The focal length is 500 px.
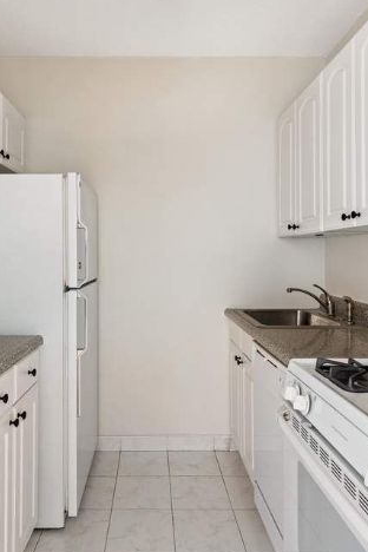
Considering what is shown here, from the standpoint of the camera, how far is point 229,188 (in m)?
3.31

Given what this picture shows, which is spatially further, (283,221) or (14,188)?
(283,221)

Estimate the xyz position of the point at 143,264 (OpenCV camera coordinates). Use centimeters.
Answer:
(-27, -8, 327)

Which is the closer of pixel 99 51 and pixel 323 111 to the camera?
pixel 323 111

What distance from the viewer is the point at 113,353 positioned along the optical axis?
3263 millimetres

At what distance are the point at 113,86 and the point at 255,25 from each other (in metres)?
0.97

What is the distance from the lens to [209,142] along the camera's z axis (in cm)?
329

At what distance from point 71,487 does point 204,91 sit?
2.50m

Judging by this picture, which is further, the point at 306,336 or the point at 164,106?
the point at 164,106

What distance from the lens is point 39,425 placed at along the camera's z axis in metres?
2.29

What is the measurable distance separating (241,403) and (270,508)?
0.75 meters

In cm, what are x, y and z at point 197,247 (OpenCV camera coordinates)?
(9, -19, 330)

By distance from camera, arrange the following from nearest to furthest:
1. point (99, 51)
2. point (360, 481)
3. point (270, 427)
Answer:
point (360, 481) → point (270, 427) → point (99, 51)

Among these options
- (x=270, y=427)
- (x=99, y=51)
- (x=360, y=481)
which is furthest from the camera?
(x=99, y=51)

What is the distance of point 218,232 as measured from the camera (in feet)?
10.9

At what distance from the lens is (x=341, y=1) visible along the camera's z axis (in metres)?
2.57

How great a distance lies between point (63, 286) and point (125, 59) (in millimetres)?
1755

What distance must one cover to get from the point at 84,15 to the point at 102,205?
1132 millimetres

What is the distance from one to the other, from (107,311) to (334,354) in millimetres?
1719

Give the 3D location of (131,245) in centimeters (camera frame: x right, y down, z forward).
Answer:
(-35, -20, 325)

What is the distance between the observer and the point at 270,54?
3.25 meters

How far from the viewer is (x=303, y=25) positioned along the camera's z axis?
284 cm

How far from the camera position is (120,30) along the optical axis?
2.81 meters
